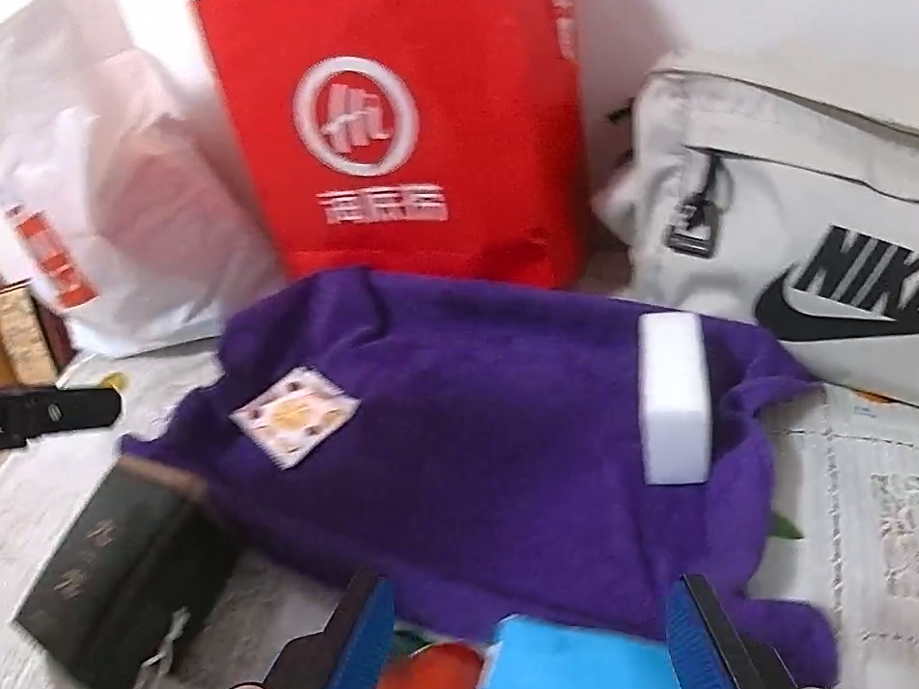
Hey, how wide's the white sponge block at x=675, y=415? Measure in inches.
Best guess: 1.3 in.
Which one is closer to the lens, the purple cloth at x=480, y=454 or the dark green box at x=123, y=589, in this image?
The dark green box is nearer the lens.
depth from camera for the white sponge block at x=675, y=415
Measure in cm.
26.2 cm, roughly.
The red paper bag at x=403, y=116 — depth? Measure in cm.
31.8 cm from the camera.
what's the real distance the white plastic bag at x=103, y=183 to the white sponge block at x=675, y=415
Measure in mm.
About 410 mm.
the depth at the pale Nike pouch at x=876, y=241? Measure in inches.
The camera is 10.7 in from the pale Nike pouch at x=876, y=241.
